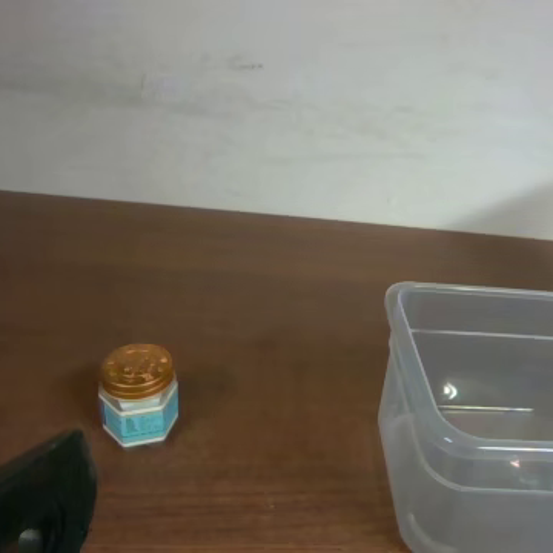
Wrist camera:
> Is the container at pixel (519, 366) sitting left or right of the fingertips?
Right.
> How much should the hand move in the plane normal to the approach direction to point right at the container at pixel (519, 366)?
12.7 centimetres right, then 13.8 centimetres down.
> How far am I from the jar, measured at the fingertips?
About 21.2 centimetres.
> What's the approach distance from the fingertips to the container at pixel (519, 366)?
About 21.7 centimetres.
